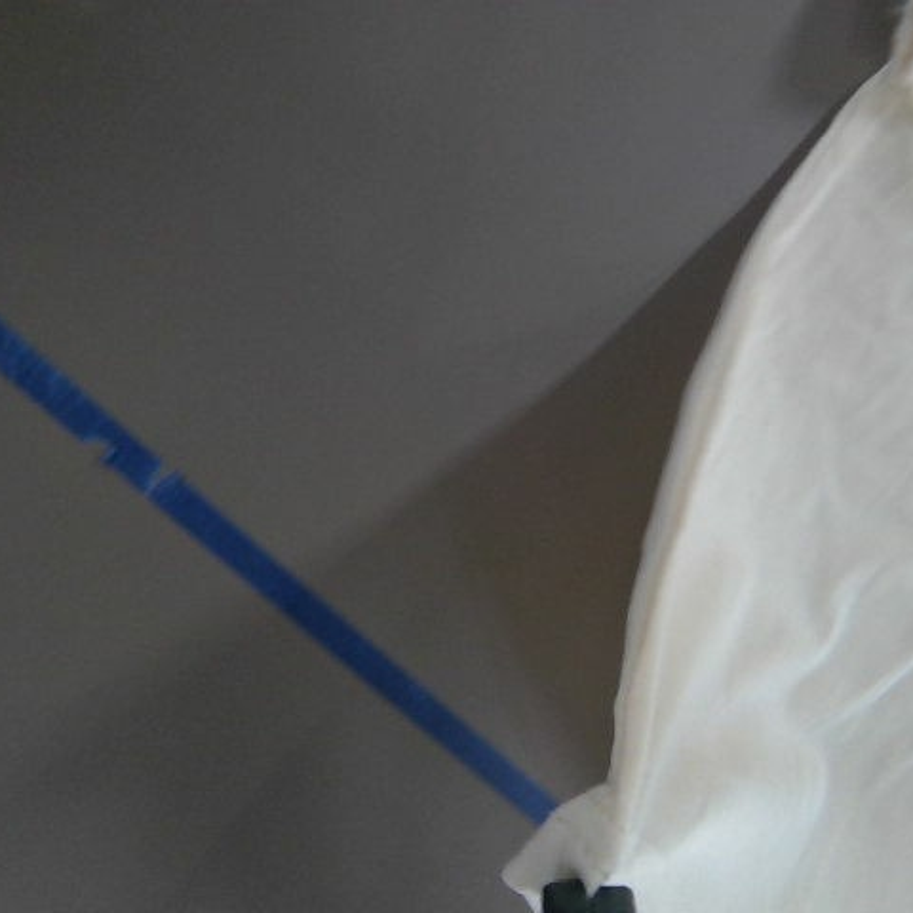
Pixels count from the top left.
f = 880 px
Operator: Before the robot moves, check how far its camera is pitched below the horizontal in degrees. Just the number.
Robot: 78
